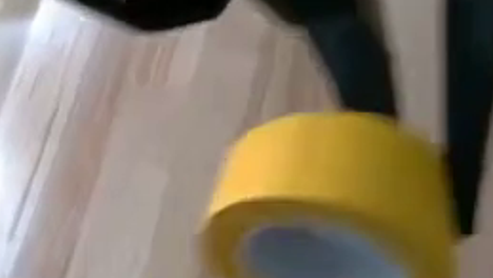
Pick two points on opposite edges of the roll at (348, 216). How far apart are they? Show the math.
Actual span ≈ 5.4 cm
Opposite edges: (208, 215), (454, 218)
Span in pixels = √((454 − 208)² + (218 − 215)²) = 246 px
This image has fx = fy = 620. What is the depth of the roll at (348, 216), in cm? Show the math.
Depth = focal length × actual span / span in pixels = 620 × 5.4 / 246 = 13.6 cm
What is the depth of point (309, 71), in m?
0.30
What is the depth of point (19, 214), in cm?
34.9
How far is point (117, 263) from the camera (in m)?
0.31
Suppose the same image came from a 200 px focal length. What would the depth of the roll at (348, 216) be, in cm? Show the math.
Depth = focal length × actual span / span in pixels = 200 × 5.4 / 246 = 4.4 cm
